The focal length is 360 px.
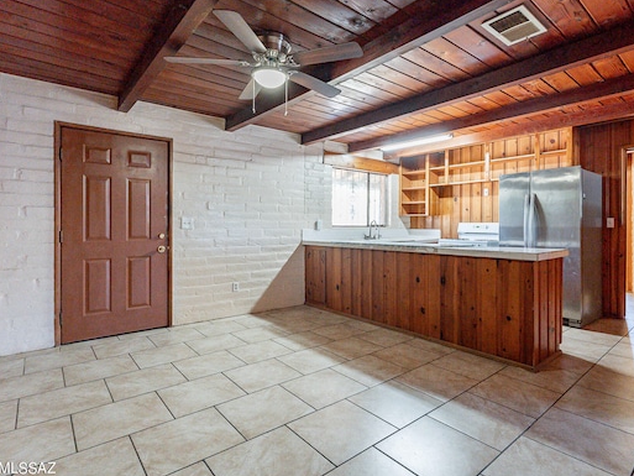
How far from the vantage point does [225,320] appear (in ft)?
14.4

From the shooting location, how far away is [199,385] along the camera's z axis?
2.63 m

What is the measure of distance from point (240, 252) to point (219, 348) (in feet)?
4.73

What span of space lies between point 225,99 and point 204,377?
2.67m

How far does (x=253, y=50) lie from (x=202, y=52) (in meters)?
0.72

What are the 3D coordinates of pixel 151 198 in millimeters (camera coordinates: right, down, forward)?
(-1771, -433, 4003)

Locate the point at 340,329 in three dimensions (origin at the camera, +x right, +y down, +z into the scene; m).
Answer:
(0.27, 0.99, 3.92)

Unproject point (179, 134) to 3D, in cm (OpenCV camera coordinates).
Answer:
(-153, -118, 413)

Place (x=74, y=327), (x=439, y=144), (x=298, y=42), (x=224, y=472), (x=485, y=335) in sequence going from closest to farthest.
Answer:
1. (x=224, y=472)
2. (x=298, y=42)
3. (x=485, y=335)
4. (x=74, y=327)
5. (x=439, y=144)

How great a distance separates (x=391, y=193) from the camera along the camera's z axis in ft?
21.0

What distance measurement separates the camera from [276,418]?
2.14 meters

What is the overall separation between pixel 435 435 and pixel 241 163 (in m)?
3.68

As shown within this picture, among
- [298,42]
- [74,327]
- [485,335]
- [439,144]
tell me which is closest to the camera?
[298,42]

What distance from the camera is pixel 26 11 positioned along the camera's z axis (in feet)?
7.53

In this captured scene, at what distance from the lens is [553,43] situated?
2.35 meters

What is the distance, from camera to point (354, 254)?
4.37 m

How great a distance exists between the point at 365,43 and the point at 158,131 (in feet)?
8.50

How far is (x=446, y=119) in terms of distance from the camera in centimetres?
417

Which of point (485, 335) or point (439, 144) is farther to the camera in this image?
point (439, 144)

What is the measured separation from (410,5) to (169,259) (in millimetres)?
3415

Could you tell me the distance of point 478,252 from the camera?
2.97 metres

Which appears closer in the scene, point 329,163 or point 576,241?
point 576,241
